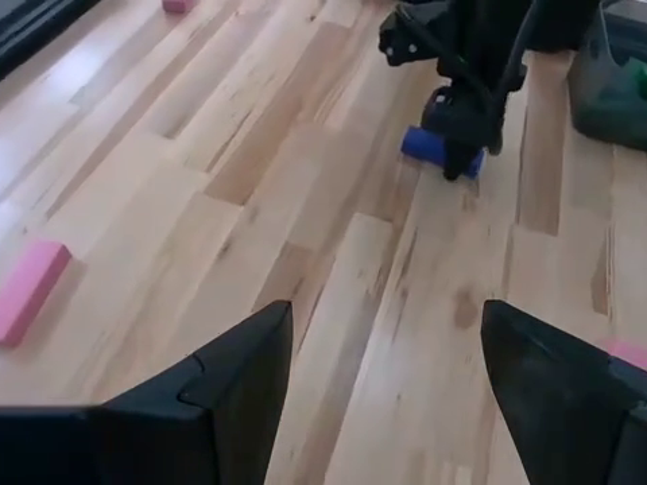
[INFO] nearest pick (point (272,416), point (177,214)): point (272,416)
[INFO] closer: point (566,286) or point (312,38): point (566,286)
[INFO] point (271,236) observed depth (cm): 36
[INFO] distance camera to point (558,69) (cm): 51
